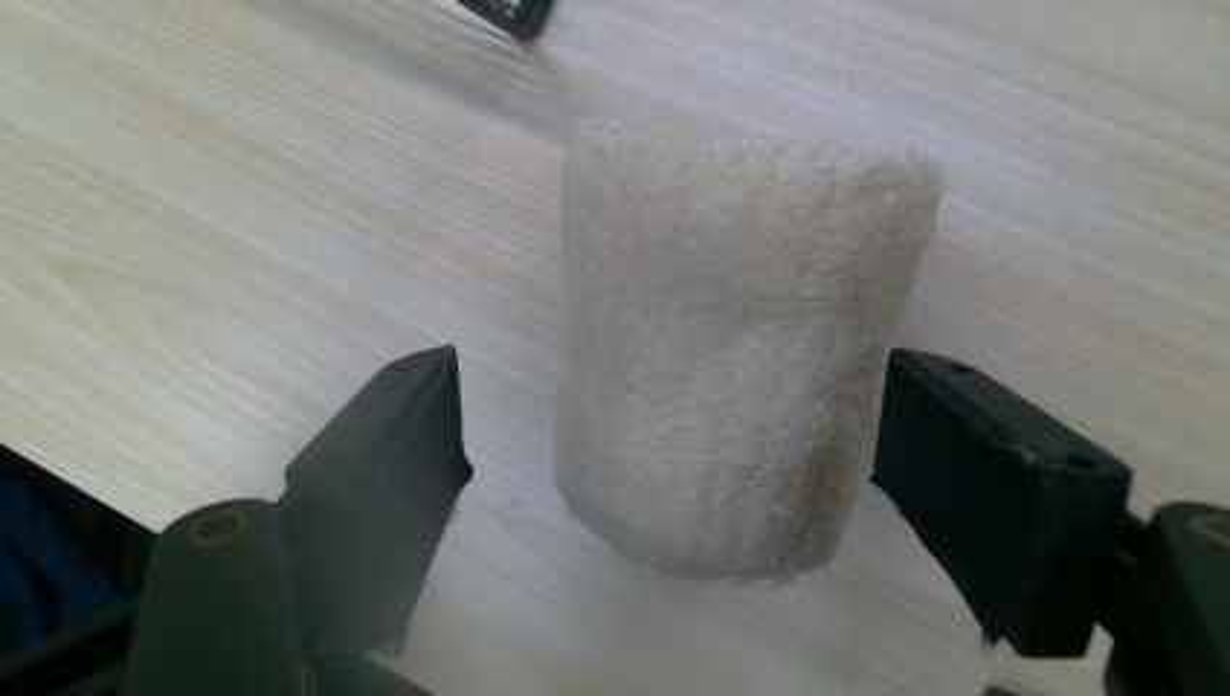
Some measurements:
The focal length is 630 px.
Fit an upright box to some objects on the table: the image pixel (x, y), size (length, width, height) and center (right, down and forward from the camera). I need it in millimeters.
1. black plastic object: [1022, 511], [36, 22, 75], [61, 18, 119] mm

